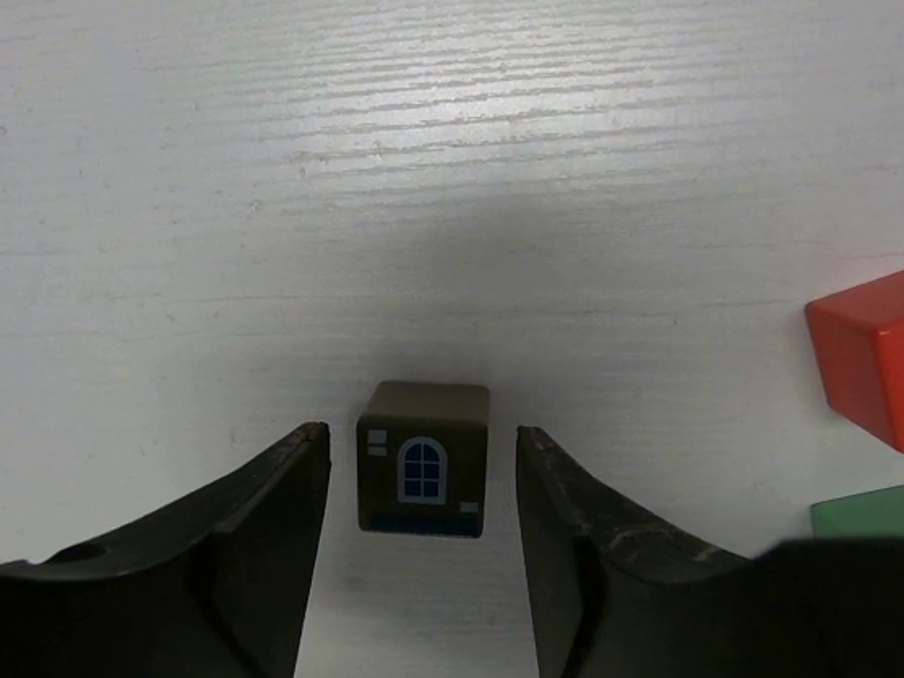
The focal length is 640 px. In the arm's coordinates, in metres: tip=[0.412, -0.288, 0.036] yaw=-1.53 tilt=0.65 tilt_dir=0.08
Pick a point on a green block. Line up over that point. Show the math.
Green block: pixel (903, 511)
Going straight down, the gripper lands at: (419, 439)
Offset right in the picture: about 0.119 m
Offset up in the picture: about -0.020 m
Picture right, in the arm's axes = (cos(yaw), sin(yaw)) = (cos(-1.53), sin(-1.53)) = (0.041, -0.999)
Picture up, in the arm's axes = (-sin(yaw), cos(yaw)) = (0.999, 0.041)
Move = offset right * picture right + offset up * picture up = 0.119 * (0.041, -0.999) + (-0.020) * (0.999, 0.041) = (-0.015, -0.120) m
Target = tip + move = (0.412, -0.288) + (-0.015, -0.120) = (0.397, -0.408) m
Distance to move = sqrt((-0.015)^2 + (-0.120)^2) = 0.121 m
Lined up before the move (within 0.02 m)? 0.121 >= 0.02, so no
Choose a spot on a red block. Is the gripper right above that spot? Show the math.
Red block: pixel (893, 338)
Going straight down, the gripper lands at: (419, 439)
Offset right in the picture: about 0.097 m
Offset up in the picture: about 0.027 m
Picture right, in the arm's axes = (cos(yaw), sin(yaw)) = (cos(-1.53), sin(-1.53)) = (0.041, -0.999)
Picture up, in the arm's axes = (-sin(yaw), cos(yaw)) = (0.999, 0.041)
Move = offset right * picture right + offset up * picture up = 0.097 * (0.041, -0.999) + 0.027 * (0.999, 0.041) = (0.031, -0.096) m
Target = tip + move = (0.412, -0.288) + (0.031, -0.096) = (0.443, -0.384) m
Distance to move = sqrt(0.031^2 + (-0.096)^2) = 0.101 m
Lined up (within 0.02 m)? 0.101 >= 0.02, so no
